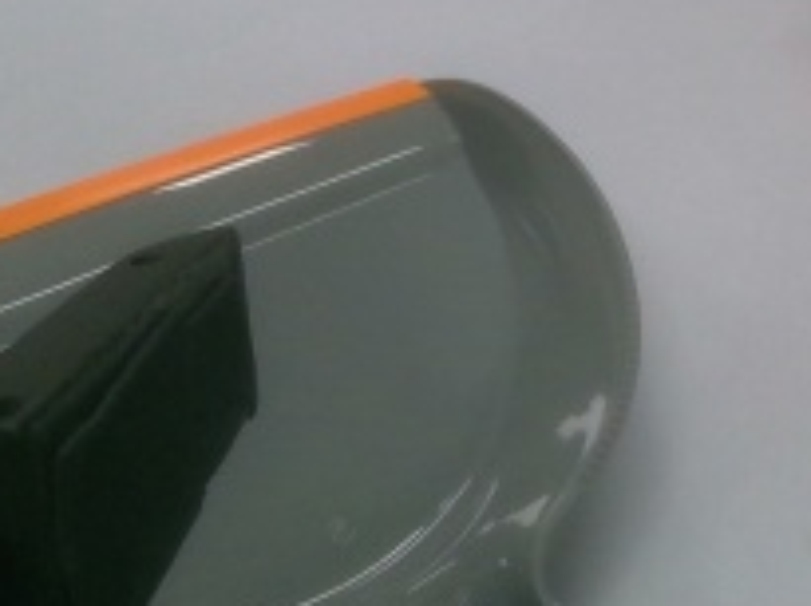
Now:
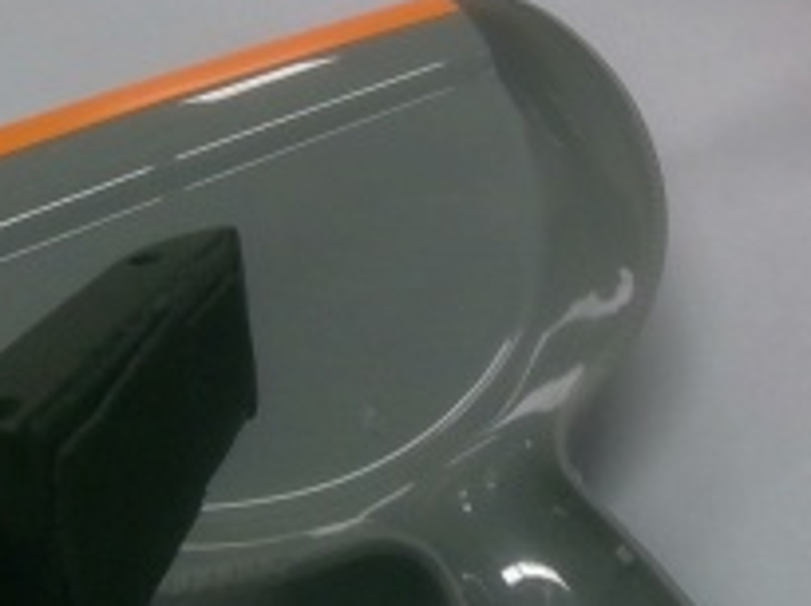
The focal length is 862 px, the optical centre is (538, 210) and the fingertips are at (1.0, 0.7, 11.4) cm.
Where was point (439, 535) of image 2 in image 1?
out of view
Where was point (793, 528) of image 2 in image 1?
out of view
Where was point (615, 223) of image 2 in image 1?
[587, 325]
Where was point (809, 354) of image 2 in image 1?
[782, 454]
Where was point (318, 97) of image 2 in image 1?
[294, 183]
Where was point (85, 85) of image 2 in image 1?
[53, 172]
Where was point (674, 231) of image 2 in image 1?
[646, 329]
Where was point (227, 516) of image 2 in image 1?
out of view
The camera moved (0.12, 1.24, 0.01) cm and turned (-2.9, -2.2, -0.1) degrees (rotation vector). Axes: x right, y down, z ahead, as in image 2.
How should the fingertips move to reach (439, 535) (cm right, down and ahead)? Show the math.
Match in image 1: out of view, so can't triangulate
Depth by eye ≈ 15.4 cm
Right of the camera = (x - centre x) * depth / focal length = (439 - 538) * 15.4 / 862 = -1.8 cm
Down from the camera = (y - centre y) * depth / focal length = (535 - 210) * 15.4 / 862 = 5.8 cm
Offset = (right, down, depth) - fingertips = (-1.8, 5.8, 15.4) - (1.0, 0.7, 11.4) = (-2.8, 5.1, 4.0) cm
Between the fingers? no
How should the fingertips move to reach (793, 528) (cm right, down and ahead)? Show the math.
Match in image 1: out of view, so can't triangulate
Depth by eye ≈ 16.7 cm
Right of the camera = (x - centre x) * depth / focal length = (793 - 538) * 16.7 / 862 = 4.9 cm
Down from the camera = (y - centre y) * depth / focal length = (528 - 210) * 16.7 / 862 = 6.2 cm
Offset = (right, down, depth) - fingertips = (4.9, 6.2, 16.7) - (1.0, 0.7, 11.4) = (3.9, 5.5, 5.3) cm
Between the fingers? no
